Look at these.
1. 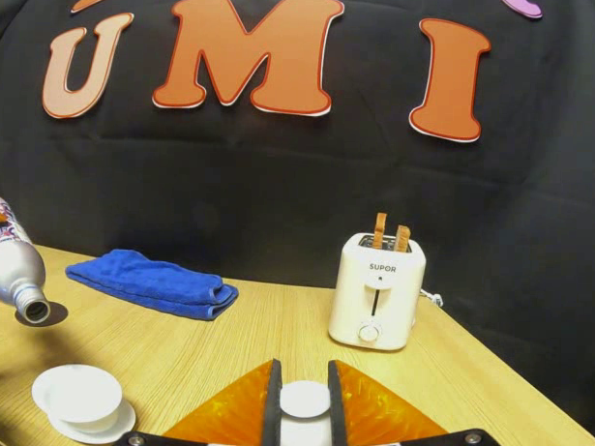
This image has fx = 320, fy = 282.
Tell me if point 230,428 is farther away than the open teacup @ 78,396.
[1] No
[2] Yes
1
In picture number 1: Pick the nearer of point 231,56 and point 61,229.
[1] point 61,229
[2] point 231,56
2
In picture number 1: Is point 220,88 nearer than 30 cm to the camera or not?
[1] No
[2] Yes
1
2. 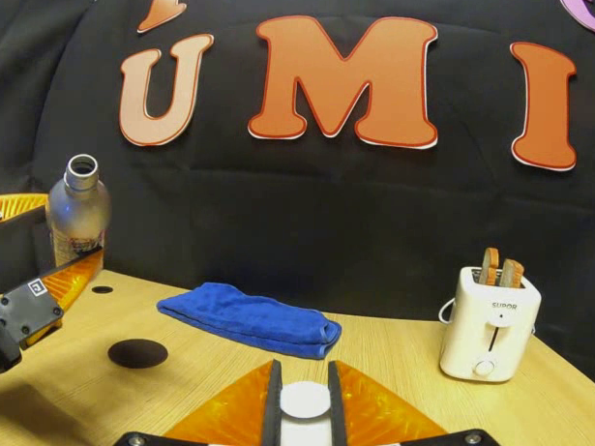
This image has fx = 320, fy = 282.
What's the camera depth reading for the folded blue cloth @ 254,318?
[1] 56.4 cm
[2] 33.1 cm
1
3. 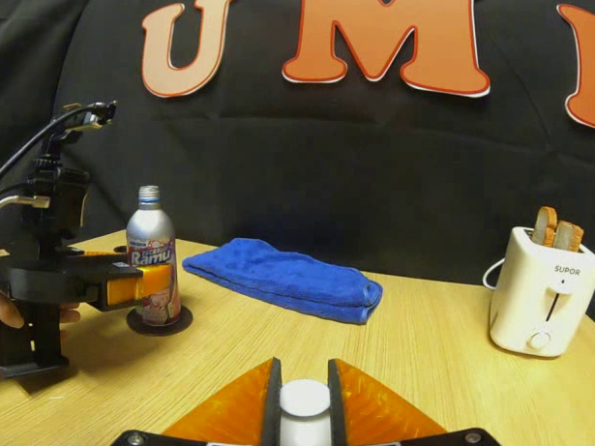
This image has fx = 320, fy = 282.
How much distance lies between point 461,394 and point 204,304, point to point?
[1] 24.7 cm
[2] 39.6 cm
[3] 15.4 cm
2
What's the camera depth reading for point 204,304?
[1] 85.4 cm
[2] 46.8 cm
2
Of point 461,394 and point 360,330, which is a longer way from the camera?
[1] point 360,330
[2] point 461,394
1
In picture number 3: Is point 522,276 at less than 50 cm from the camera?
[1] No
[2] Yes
2
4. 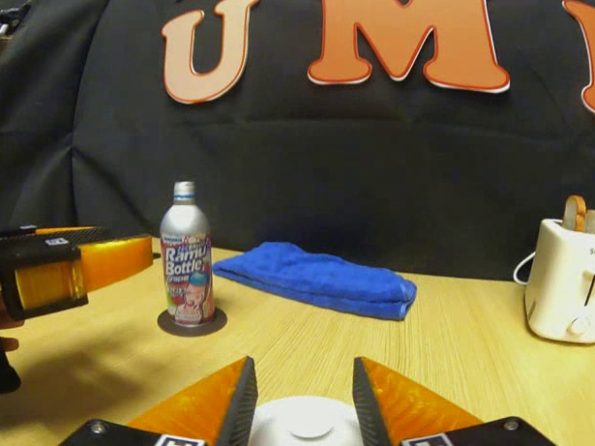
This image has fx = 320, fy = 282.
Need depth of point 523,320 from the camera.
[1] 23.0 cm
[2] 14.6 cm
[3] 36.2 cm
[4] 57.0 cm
3
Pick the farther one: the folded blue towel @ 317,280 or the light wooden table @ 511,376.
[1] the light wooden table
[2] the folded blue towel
2
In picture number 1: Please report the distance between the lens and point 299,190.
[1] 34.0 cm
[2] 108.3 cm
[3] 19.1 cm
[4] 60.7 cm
4
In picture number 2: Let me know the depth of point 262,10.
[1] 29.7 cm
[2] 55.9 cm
2
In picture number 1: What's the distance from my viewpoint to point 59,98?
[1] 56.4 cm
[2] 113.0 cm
1
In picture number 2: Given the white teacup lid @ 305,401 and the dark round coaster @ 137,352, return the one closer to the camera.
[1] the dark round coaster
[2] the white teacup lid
2
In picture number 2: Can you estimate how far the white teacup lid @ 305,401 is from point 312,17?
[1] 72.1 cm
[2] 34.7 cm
1
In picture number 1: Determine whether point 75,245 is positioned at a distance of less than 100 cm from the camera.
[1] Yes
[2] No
1
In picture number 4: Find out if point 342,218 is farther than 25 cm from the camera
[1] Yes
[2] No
1
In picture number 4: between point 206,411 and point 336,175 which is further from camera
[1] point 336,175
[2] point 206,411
1
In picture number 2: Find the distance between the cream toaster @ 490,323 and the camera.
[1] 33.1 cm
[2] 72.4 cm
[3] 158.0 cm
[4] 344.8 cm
1
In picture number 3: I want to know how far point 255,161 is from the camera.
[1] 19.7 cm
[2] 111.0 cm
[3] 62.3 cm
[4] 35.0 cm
3
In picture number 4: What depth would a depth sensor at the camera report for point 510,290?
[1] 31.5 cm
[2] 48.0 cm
2
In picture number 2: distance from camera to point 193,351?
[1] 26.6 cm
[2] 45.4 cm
2
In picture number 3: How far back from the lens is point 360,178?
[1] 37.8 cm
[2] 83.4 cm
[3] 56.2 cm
3
